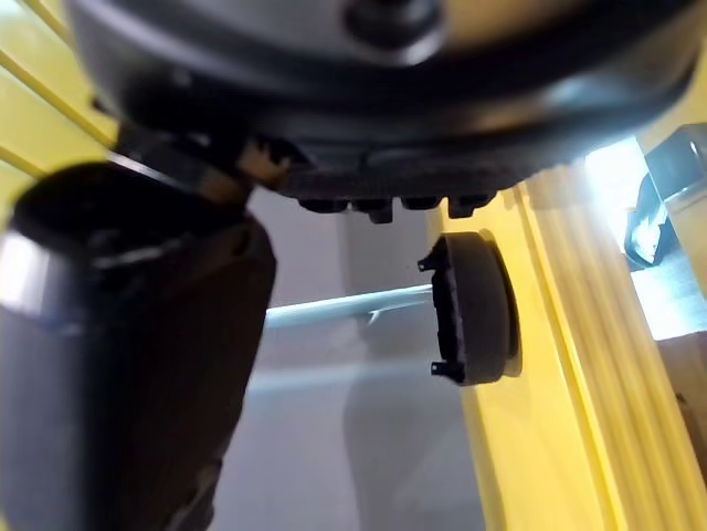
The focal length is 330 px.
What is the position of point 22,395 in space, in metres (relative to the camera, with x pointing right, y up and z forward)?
(-0.047, -0.017, 0.045)

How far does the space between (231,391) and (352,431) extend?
656mm

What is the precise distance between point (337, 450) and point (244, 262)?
2.254 feet

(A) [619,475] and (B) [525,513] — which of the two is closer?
(A) [619,475]

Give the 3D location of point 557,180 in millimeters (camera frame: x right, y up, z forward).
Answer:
(105, 49, 178)

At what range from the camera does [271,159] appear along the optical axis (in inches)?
2.68

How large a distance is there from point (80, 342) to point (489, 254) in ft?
0.772

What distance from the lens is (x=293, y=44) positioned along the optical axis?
4.5 centimetres

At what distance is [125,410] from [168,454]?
16 mm

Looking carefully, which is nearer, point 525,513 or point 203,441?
point 203,441

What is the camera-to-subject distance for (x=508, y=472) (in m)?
0.311

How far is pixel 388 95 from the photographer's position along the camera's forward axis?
5.1cm

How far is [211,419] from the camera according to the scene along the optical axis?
0.228ft

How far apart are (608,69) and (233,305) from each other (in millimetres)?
72

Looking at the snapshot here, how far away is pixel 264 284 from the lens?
0.073 m

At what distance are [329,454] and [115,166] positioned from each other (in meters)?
0.703

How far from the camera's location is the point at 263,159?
67 mm

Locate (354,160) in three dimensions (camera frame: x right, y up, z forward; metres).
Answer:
(-0.001, 0.023, 0.069)

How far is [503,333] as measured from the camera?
22.6 centimetres

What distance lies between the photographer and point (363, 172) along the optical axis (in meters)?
0.073

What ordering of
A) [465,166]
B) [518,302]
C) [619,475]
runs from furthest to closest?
[518,302] > [619,475] > [465,166]

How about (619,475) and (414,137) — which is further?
(619,475)

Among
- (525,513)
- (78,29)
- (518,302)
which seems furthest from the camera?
(525,513)
